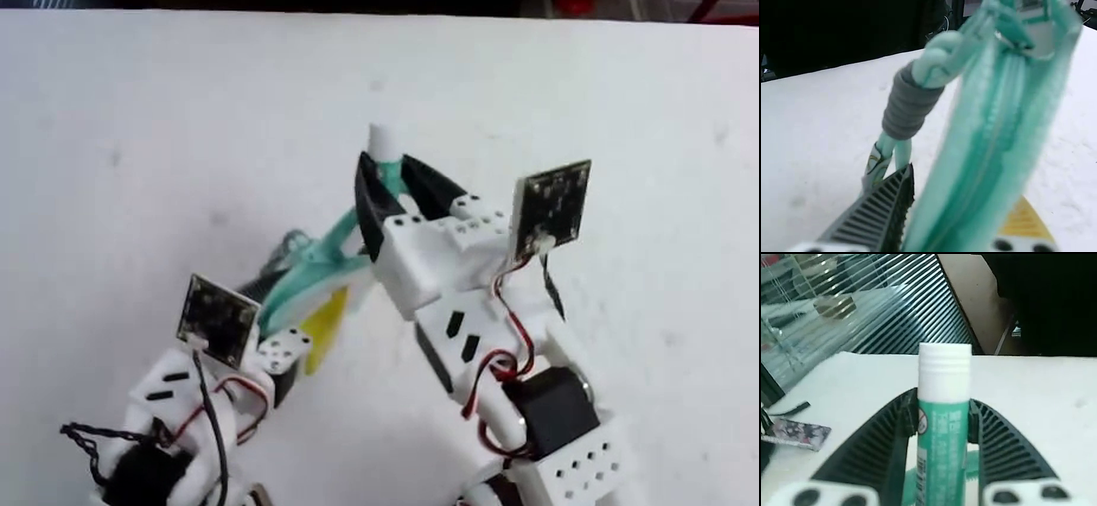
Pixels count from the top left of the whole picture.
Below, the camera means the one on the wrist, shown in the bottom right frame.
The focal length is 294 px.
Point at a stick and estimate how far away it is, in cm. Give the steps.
Pixel: (943, 414)
Opposite edges: (918, 427), (967, 428)
Span in the image = sqrt((967 - 918)^2 + (428 - 427)^2) = 49 px
Physical span: about 2.1 cm
Distance from the camera = focal length * physical span / span in the image = 294 * 2.1 / 49 = 12.6 cm
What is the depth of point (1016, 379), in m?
0.41
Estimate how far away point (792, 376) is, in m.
0.67
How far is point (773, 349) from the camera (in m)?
0.68
